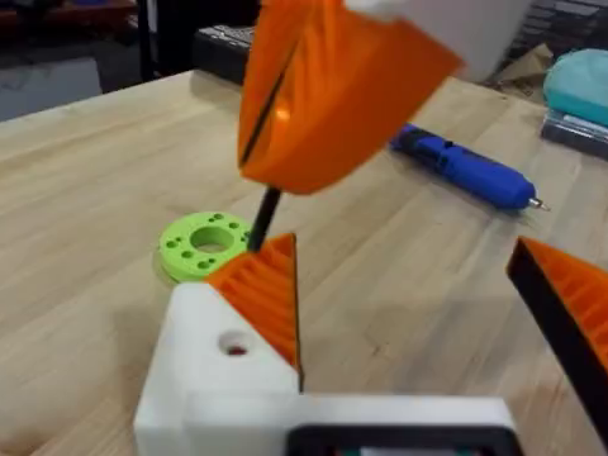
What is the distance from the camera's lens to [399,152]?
2.073 feet

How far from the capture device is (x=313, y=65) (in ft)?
0.322

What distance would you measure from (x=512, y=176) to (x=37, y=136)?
557 mm

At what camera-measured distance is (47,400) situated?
0.951 ft

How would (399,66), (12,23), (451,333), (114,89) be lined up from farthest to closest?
(114,89), (12,23), (451,333), (399,66)

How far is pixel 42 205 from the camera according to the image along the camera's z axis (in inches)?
17.45

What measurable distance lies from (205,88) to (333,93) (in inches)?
26.94

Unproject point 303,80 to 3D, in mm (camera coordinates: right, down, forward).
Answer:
(0, -32, 101)

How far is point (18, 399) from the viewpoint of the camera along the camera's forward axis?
288 millimetres

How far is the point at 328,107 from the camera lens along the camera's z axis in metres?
0.091

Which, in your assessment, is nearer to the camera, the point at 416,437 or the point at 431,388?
the point at 416,437

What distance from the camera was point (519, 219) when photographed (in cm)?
53.7

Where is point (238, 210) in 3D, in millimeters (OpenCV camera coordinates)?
(-68, -18, 478)

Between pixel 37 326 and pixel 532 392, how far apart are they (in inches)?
14.55

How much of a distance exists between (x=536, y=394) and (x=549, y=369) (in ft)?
0.106

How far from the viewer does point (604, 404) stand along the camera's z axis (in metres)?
0.122

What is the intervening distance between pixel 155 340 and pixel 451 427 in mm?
273

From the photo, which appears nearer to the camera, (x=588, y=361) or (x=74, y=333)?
(x=588, y=361)

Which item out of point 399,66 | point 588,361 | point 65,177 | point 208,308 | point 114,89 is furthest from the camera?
point 114,89

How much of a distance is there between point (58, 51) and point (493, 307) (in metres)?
1.508

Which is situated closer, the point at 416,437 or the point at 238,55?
the point at 416,437

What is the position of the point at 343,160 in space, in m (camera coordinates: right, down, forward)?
(0.009, -0.015, 0.099)

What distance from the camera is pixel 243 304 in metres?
0.165
